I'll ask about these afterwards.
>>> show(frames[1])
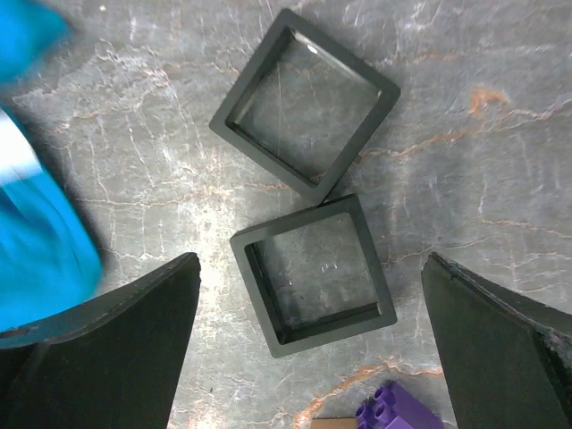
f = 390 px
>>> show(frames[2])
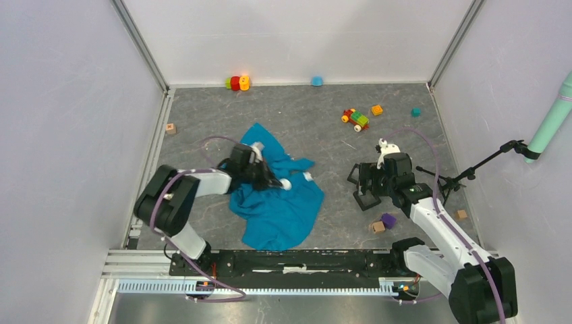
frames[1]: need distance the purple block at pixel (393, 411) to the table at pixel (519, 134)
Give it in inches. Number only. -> 6.1
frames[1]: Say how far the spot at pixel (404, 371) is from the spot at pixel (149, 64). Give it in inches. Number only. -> 8.8
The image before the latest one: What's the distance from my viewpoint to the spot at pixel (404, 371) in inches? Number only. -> 8.5
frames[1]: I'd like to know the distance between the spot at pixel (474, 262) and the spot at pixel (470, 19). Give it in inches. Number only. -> 4.8
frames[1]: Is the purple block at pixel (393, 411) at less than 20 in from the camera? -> yes
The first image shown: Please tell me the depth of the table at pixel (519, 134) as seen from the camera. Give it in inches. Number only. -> 7.3
